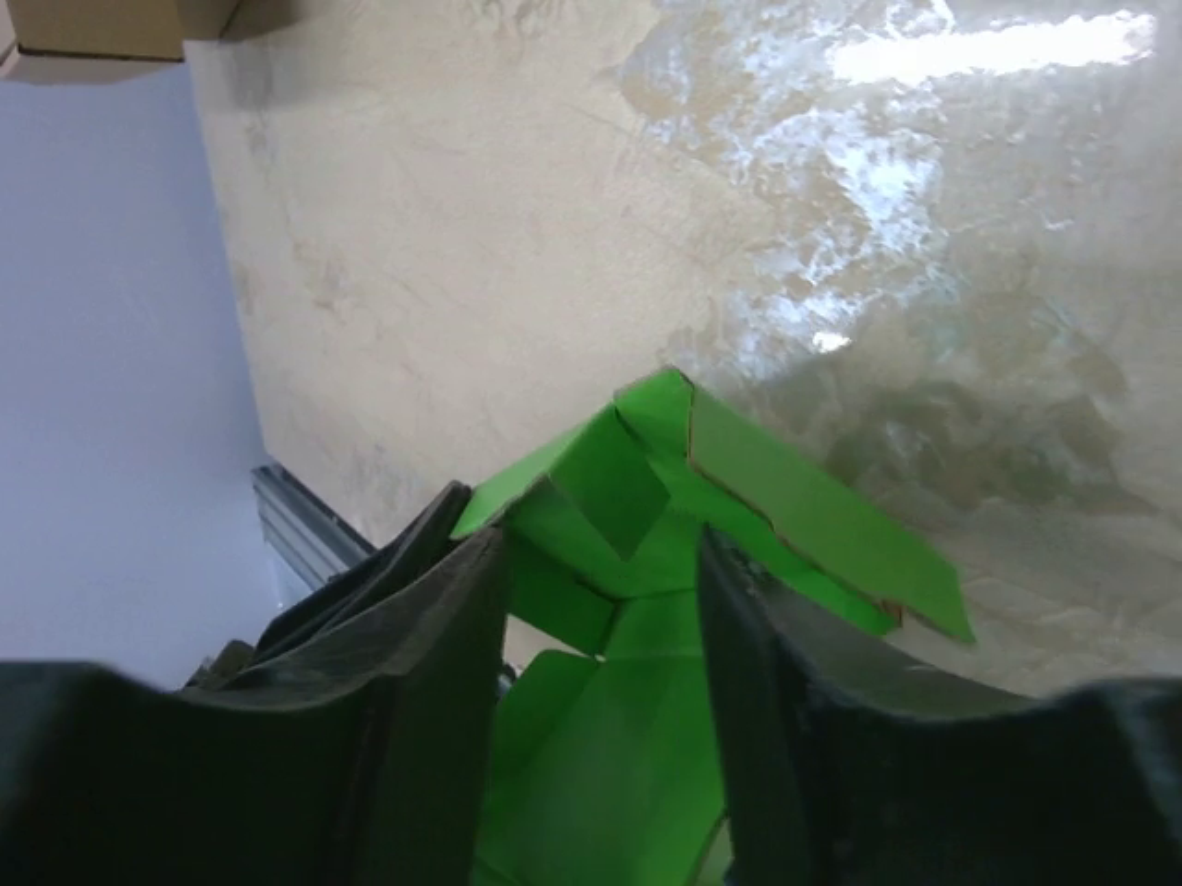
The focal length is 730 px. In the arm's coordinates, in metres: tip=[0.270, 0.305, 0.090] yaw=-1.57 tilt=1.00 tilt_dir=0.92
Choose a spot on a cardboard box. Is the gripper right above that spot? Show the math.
Cardboard box: pixel (56, 41)
Spot straight below the gripper: (822, 461)
Error right in the picture: about -0.289 m
Error up in the picture: about 0.126 m
Picture right, in the arm's axes = (cos(yaw), sin(yaw)) = (cos(-1.57), sin(-1.57)) = (0.001, -1.000)
Picture up, in the arm's axes = (-sin(yaw), cos(yaw)) = (1.000, 0.001)
Move = error right * picture right + error up * picture up = -0.289 * (0.001, -1.000) + 0.126 * (1.000, 0.001) = (0.126, 0.289) m
Goal = tip + move = (0.270, 0.305) + (0.126, 0.289) = (0.396, 0.594) m
Distance to move = sqrt(0.126^2 + 0.289^2) = 0.315 m
Lined up (within 0.02 m)? 0.315 >= 0.02, so no
